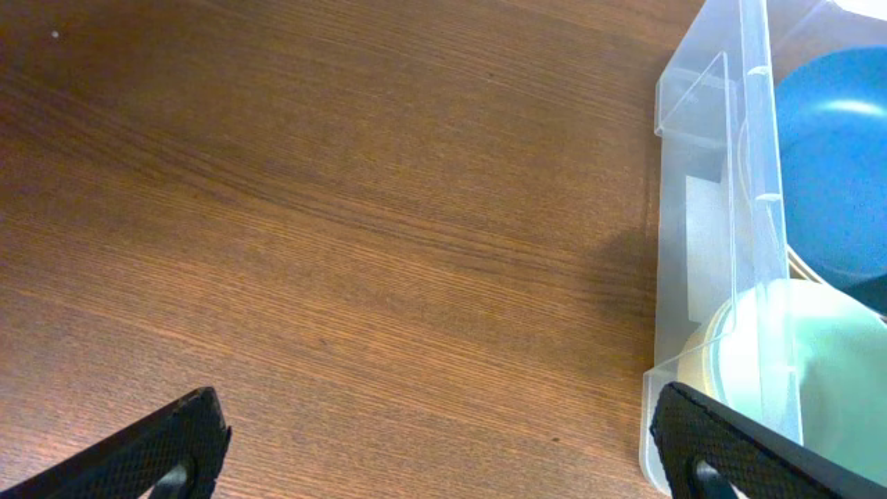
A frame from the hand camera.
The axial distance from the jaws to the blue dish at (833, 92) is 29 cm.
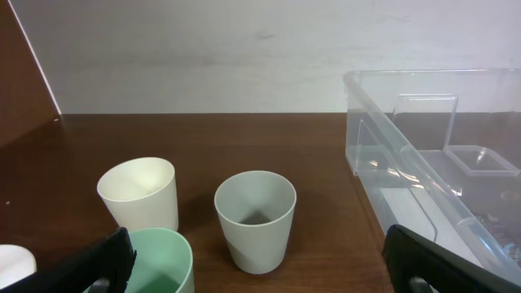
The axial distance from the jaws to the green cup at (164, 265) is 9 cm.
